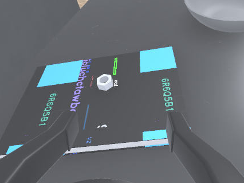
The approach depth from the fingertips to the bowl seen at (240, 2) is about 27.3 cm.
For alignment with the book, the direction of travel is left.
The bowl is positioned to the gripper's right.
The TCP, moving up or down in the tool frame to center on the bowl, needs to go 8.0 cm up.
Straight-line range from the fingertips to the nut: 13.6 cm.
